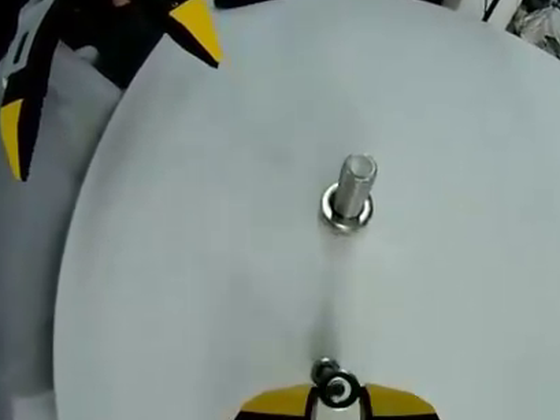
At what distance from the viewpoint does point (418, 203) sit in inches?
8.15

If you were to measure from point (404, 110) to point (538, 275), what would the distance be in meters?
0.198

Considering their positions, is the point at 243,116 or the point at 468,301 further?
the point at 243,116

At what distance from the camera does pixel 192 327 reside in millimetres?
183

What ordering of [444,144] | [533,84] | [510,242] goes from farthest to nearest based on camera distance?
1. [533,84]
2. [444,144]
3. [510,242]

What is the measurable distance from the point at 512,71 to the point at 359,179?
1.227 feet

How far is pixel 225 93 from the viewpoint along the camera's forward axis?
0.269 metres

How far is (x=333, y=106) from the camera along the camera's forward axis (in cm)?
25.2

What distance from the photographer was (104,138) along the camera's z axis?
0.265 m

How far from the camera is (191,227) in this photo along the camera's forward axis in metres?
0.213

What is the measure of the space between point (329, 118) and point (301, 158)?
4.9cm

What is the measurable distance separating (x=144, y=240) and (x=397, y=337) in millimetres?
201

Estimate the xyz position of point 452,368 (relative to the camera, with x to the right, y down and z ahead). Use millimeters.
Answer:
(119, 109, 154)

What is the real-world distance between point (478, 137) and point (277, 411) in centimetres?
28.8

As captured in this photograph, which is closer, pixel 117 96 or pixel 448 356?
pixel 448 356

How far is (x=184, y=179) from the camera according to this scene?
0.231m

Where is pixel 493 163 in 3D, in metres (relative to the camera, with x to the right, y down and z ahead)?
(0.198, -0.054, 0.221)

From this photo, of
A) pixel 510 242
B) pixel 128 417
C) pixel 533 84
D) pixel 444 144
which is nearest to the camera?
pixel 128 417

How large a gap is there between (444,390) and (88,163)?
0.389 metres

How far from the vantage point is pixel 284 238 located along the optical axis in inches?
8.00

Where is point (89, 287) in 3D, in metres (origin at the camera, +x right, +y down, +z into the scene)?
(-0.164, 0.056, 0.201)

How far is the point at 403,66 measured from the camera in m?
0.276
